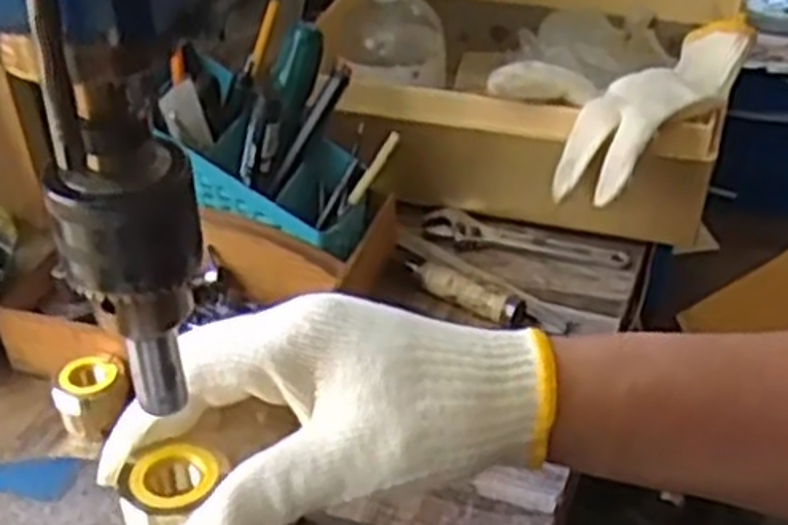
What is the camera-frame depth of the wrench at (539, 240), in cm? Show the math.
Opposite edges: (421, 224), (632, 265)
Real size parallel to the image plane ≈ 15.2 cm
Size in pixels = √((632 - 421)² + (265 - 224)²) = 215 px
Focal length ≈ 1010 px
Distance from the camera = focal length × real size / size in pixels = 1010 × 15.2 / 215 = 71.4 cm
